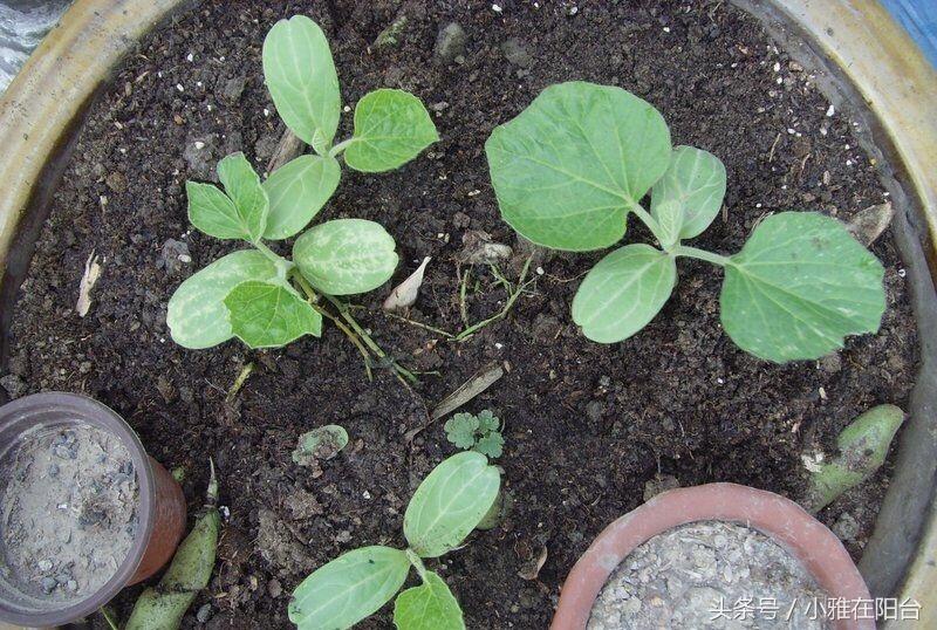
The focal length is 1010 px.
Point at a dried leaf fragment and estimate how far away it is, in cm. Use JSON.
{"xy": [88, 283], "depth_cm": 41.6}
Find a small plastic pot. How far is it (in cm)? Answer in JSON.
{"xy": [712, 509], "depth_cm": 35.8}
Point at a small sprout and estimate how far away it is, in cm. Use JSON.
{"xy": [608, 183], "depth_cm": 36.1}
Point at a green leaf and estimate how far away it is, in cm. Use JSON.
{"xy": [576, 164], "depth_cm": 36.1}
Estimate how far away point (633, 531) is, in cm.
35.7
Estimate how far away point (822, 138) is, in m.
0.407
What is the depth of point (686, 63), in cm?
41.3
